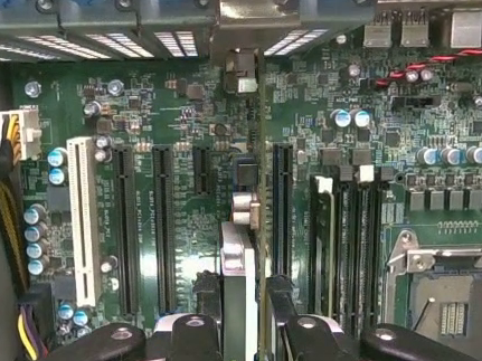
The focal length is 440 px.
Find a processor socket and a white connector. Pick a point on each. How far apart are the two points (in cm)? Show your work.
Processor socket: pixel (446, 302), depth: about 24.0 cm
White connector: pixel (83, 218), depth: about 22.2 cm
Difference across the image: about 20.0 cm
Depth difference = 24.0 - 22.2 = 1.8 cm
Total distance = sqrt(difference across the image^2 + depth difference^2) = sqrt(20.0^2 + 1.8^2) = 20.1 cm
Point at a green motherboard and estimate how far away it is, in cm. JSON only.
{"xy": [183, 122], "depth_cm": 22.7}
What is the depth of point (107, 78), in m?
0.223
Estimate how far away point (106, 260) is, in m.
0.234
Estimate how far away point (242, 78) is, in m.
0.204
